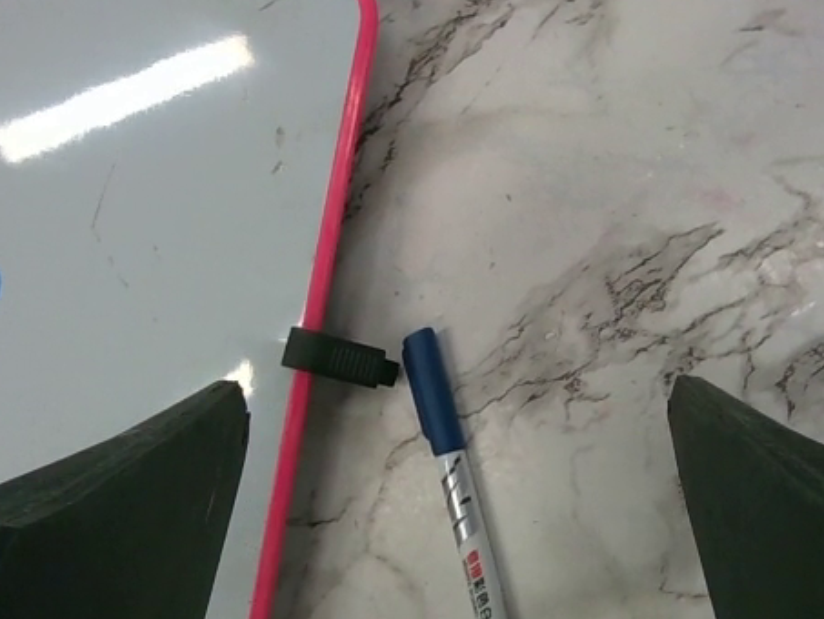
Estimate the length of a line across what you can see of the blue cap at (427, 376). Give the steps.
Actual span ≈ 4.1 cm
Endpoints: (415, 332), (448, 451)
Span in pixels = √((448 - 415)² + (451 - 332)²) = 123 px
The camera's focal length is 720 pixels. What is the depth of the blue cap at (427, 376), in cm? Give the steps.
Distance from the camera = focal length · actual span / span in pixels = 720 · 4.1 / 123 = 24.0 cm
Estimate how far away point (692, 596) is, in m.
0.21
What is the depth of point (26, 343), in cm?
21.9
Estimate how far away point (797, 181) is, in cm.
21.4
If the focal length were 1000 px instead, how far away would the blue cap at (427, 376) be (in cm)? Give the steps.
Distance from the camera = focal length · actual span / span in pixels = 1000 · 4.1 / 123 = 33.3 cm
